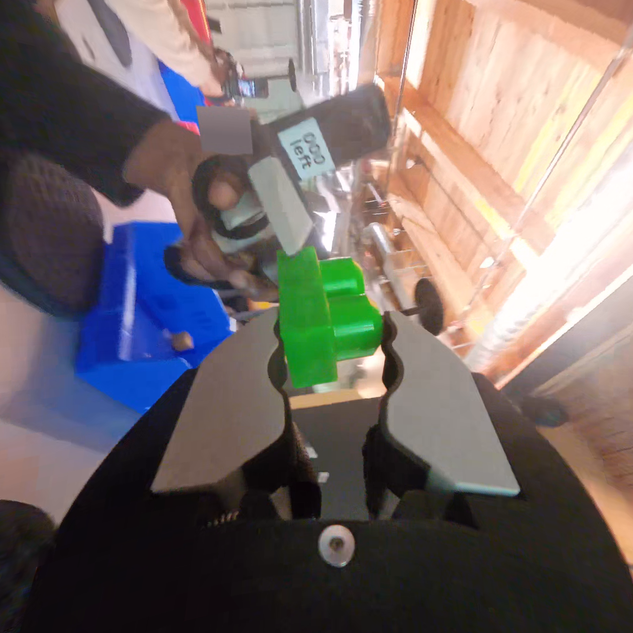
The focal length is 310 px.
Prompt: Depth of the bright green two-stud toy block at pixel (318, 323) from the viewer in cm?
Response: 11 centimetres

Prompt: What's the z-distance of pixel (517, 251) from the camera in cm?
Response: 264 centimetres

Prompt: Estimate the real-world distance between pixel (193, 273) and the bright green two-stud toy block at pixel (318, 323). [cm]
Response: 15 centimetres

